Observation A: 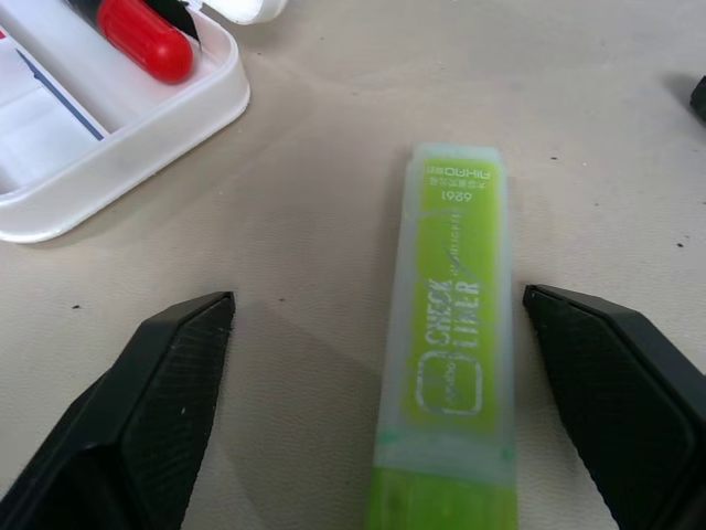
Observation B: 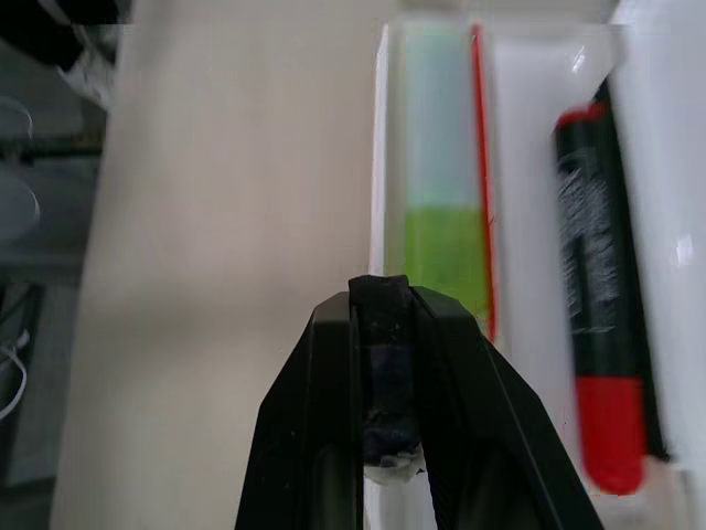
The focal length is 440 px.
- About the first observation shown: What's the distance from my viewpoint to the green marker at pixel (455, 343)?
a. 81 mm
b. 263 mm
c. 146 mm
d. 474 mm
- a
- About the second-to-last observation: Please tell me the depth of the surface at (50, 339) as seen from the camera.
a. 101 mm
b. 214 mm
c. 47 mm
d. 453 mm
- a
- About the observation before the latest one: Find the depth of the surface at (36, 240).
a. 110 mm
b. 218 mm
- a
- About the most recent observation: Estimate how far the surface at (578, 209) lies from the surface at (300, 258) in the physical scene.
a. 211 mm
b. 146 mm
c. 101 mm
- c
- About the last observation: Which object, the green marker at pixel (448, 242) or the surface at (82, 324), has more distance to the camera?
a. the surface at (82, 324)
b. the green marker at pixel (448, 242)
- a
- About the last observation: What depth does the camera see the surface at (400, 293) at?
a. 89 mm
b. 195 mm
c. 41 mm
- a
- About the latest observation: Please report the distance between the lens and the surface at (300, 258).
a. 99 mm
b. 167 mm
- b
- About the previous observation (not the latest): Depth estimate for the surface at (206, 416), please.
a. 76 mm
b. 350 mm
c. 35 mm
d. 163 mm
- a
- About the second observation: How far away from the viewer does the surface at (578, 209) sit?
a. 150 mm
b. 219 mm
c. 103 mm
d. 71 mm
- a
